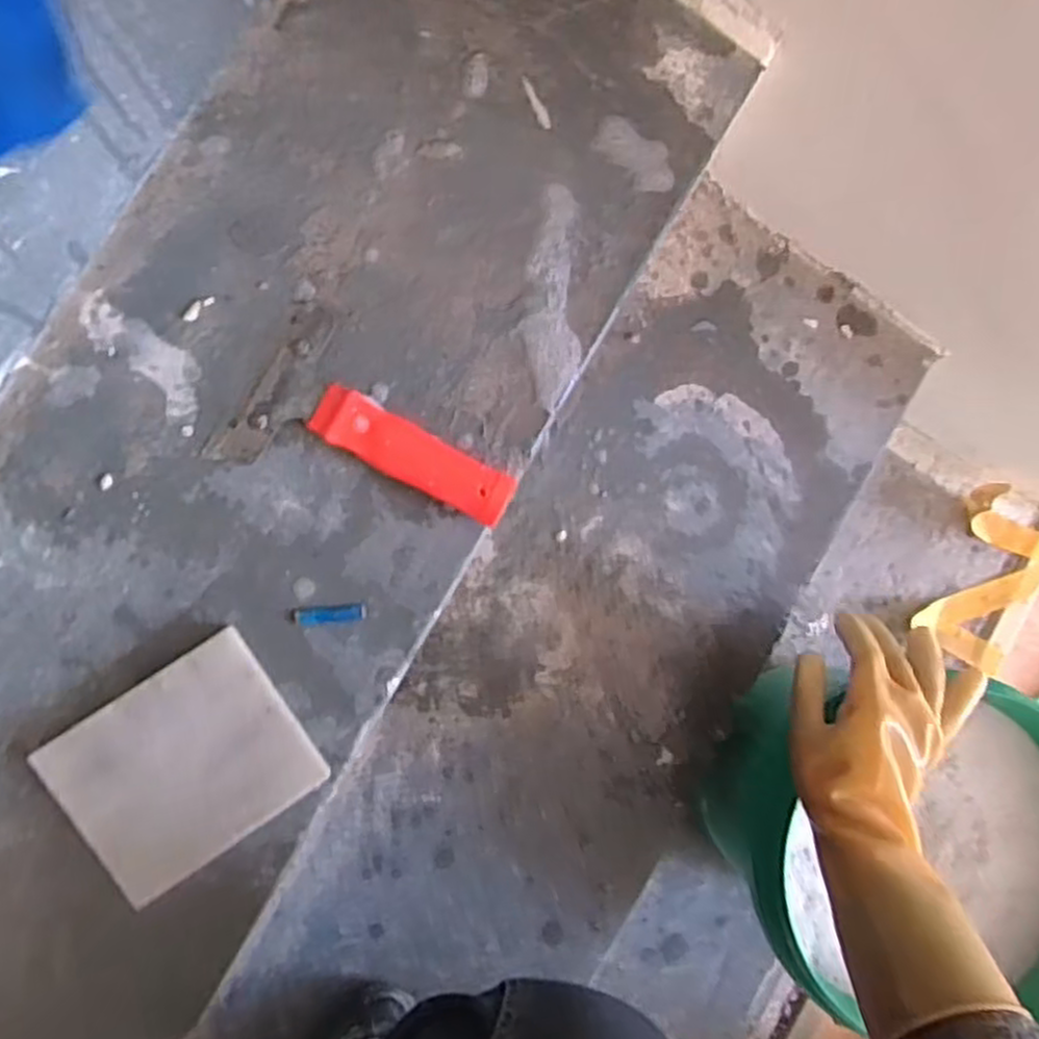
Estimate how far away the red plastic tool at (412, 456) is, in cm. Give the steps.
Opposite edges: (317, 403), (508, 506)
Real span across the line of sight ≈ 12.1 cm
Span in the image = √((508 − 317)² + (506 − 403)²) = 217 px
Focal length ≈ 800 px
Depth = focal length × real span ÷ span in the image = 800 × 12.1 ÷ 217 = 44.6 cm
